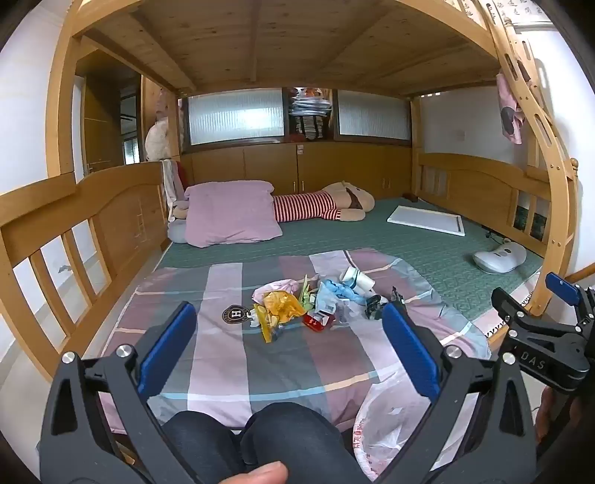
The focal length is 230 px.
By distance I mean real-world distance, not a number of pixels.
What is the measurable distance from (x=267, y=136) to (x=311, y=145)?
0.334m

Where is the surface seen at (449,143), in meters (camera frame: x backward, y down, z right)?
(-1.331, -0.739, 1.250)

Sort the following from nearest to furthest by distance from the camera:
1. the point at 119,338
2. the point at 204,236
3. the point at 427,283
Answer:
1. the point at 119,338
2. the point at 427,283
3. the point at 204,236

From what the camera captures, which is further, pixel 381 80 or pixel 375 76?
pixel 381 80

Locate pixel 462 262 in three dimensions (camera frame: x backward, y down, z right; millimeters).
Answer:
(-774, 100, 756)

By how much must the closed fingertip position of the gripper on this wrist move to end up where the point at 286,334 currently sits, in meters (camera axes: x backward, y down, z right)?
(-0.412, 0.205, -0.004)

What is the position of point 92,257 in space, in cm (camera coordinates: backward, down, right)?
(-51.4, 5.7, -60.9)

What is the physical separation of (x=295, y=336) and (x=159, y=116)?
1.863m

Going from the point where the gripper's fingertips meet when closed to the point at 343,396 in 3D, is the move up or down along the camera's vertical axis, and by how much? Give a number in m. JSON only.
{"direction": "down", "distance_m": 0.278}

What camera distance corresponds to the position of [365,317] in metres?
0.574

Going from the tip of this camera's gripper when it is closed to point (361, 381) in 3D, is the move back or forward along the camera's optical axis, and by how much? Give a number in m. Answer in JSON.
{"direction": "forward", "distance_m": 0.258}

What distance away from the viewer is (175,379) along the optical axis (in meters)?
0.392

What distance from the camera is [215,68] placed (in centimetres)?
99.4

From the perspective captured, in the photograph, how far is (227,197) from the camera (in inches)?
47.81

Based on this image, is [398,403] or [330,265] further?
[330,265]

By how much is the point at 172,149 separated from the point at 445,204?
6.784 ft

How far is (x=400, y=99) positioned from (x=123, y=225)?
2.179 metres

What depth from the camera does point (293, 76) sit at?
4.251 ft

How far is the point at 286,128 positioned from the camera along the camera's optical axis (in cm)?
158.7

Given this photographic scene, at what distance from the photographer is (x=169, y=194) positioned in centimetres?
121.4

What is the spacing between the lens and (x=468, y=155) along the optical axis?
1.104m

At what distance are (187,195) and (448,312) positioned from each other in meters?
1.292

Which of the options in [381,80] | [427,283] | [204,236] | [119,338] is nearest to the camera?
[119,338]

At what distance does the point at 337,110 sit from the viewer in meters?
1.552

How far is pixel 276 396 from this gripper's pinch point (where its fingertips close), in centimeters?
36.7

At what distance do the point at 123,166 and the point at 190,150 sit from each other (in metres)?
0.888
